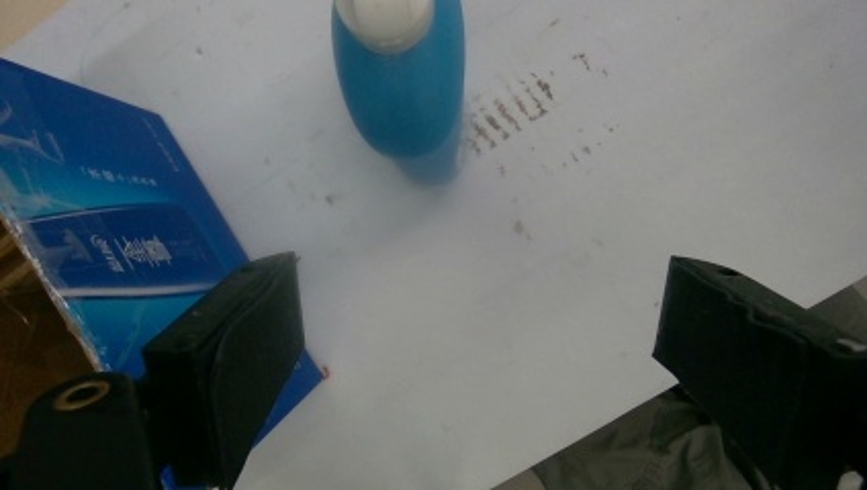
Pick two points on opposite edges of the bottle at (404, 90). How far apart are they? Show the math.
True size: about 4.8 cm
Edge pixels: (342, 90), (463, 90)
Apparent size = 463 - 342 = 121 px
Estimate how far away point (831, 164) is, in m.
0.313
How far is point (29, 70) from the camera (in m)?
0.244
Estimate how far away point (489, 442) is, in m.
0.341
